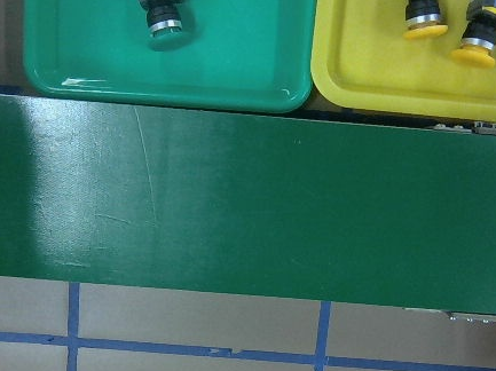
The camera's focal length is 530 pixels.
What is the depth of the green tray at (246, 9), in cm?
46.0
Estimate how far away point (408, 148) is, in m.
0.436
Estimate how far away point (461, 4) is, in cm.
48.7
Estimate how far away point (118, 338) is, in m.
0.531
